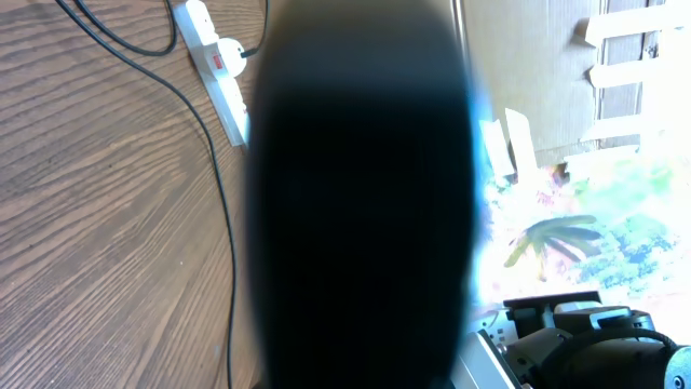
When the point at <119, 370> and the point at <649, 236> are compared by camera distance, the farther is the point at <649, 236>.
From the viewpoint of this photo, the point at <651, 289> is one hundred twelve centimetres away.
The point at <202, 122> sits forty-eight centimetres from the camera.
